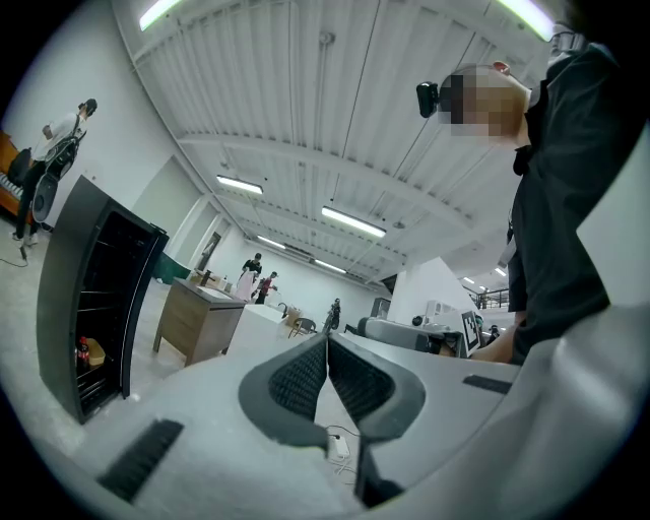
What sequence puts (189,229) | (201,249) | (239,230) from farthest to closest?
(239,230) > (201,249) > (189,229)

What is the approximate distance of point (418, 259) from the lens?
9.984ft

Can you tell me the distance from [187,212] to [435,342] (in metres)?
5.06

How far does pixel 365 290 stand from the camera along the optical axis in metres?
5.09

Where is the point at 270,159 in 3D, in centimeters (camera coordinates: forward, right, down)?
(222.9, -90.3, -166.5)

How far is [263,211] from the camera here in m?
3.96

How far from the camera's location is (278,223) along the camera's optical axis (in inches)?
171.90

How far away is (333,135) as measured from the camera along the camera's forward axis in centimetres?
155.1

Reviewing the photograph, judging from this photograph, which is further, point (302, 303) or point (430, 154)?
point (302, 303)

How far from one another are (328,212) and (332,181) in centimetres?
51.9

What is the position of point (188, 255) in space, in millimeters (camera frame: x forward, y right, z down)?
(3614, -3974, -112)

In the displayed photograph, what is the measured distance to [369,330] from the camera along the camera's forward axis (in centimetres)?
15.1

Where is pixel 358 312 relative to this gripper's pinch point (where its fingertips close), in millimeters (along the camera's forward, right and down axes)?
(4814, 1108, 1728)

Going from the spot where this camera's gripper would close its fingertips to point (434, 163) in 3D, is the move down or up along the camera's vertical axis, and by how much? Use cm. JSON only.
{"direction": "up", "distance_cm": 116.3}

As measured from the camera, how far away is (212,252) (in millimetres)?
4673

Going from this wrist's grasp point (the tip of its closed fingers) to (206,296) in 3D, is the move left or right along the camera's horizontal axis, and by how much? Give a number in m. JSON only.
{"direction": "left", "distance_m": 0.987}

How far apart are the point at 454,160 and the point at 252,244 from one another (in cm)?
549.9

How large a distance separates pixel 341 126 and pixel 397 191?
41.00 inches

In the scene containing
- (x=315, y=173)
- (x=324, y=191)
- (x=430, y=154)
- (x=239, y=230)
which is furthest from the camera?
(x=239, y=230)

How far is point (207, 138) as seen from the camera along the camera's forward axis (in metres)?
1.84

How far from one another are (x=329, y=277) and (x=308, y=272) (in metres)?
0.73

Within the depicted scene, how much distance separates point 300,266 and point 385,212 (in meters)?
3.34

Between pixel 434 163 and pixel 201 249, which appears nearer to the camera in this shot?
pixel 434 163

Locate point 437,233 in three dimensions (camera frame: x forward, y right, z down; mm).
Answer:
(2379, 2021, -472)

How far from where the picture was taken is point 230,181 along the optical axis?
2585mm

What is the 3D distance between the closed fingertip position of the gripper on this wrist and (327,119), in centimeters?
206.1

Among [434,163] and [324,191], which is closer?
[434,163]
